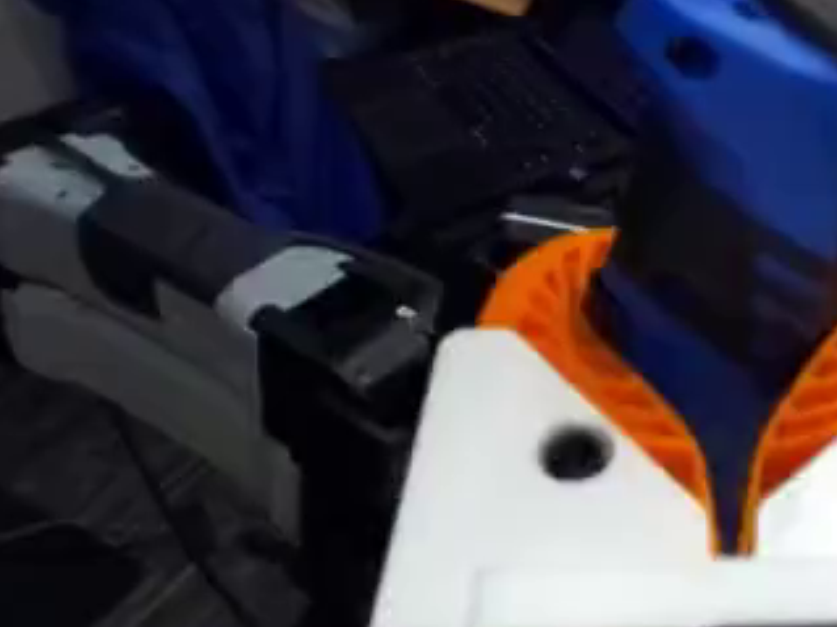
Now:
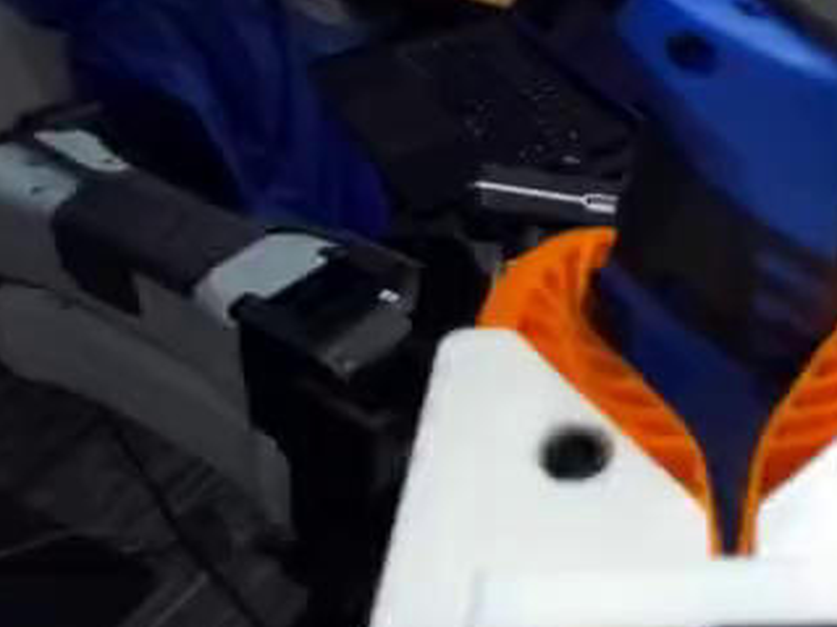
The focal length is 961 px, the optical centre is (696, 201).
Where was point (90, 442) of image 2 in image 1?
[79, 431]
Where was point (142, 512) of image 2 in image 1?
[130, 504]
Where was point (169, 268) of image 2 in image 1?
[192, 277]
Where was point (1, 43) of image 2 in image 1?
[6, 29]
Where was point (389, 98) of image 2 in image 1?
[398, 104]
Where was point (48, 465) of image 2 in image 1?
[37, 454]
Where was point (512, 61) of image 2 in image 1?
[520, 71]
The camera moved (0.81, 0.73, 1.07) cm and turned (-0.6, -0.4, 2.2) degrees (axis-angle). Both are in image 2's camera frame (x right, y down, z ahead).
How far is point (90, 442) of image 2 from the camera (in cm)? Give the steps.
Same point in image 1: (79, 431)
Lens distortion: small
Without the rotation = (79, 431) rotated by (0.6, 0.4, -2.2) degrees = (99, 443)
Disparity in x = 99 - 90 = 9 px, too small to triangulate
Estimated depth ≈ 162.7 cm
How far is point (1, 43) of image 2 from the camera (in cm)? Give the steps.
Same point in image 1: (6, 29)
Lens distortion: small
Without the rotation = (6, 29) rotated by (0.6, 0.4, -2.2) degrees = (9, 46)
Disparity in x = 9 - 1 = 8 px, too small to triangulate
Estimated depth ≈ 206.9 cm
